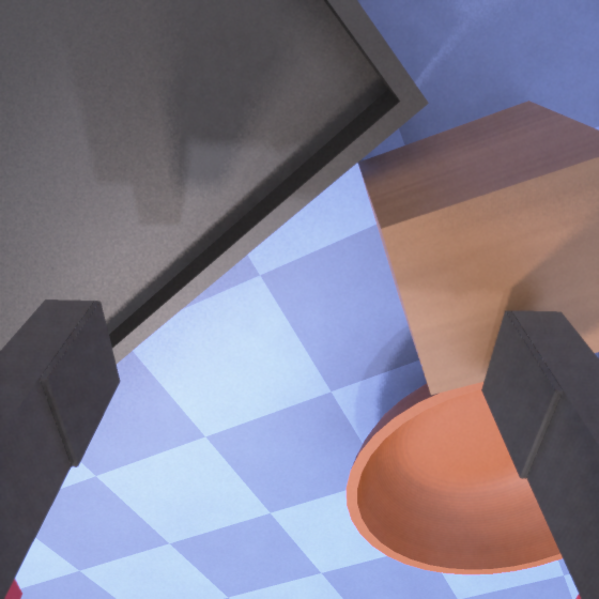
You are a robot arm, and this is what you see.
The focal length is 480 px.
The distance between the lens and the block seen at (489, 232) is 3 in.
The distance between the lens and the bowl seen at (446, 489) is 6 in.
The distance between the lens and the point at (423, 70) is 4 in.
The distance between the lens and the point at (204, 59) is 4 in.
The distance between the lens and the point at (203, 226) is 4 in.
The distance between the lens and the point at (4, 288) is 5 in.
